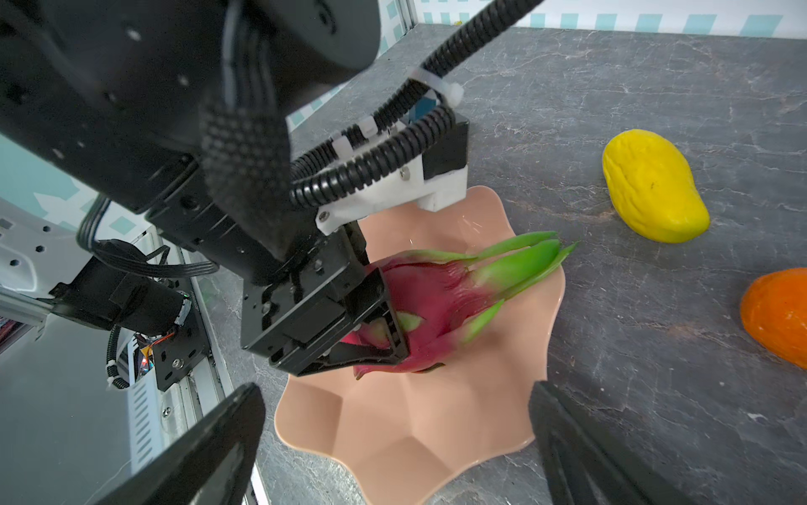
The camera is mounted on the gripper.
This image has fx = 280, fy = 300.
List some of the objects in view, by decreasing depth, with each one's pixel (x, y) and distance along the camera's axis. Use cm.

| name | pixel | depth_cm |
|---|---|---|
| yellow mango | [651, 185] | 23.6 |
| pink plate | [402, 437] | 21.8 |

